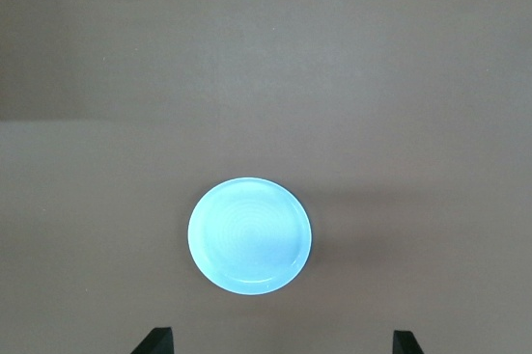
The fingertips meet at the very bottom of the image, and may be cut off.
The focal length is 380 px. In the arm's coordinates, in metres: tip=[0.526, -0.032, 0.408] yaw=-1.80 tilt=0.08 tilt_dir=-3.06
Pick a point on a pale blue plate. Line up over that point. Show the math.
Pale blue plate: pixel (249, 229)
Where the gripper would land: (295, 192)
Gap right in the picture ~ -0.071 m
Gap up in the picture ~ -0.057 m
Picture right, in the arm's axes = (cos(yaw), sin(yaw)) = (cos(-1.80), sin(-1.80)) = (-0.227, -0.974)
Picture up, in the arm's axes = (-sin(yaw), cos(yaw)) = (0.974, -0.227)
Move = gap right * picture right + gap up * picture up = -0.071 * (-0.227, -0.974) + (-0.057) * (0.974, -0.227) = (-0.039, 0.082) m
New position = tip + move = (0.526, -0.032) + (-0.039, 0.082) = (0.487, 0.050) m
Distance to move = sqrt((-0.039)**2 + 0.082**2) = 0.091 m
Lined up before the move (within 0.02 m)? 0.091 >= 0.02, so no
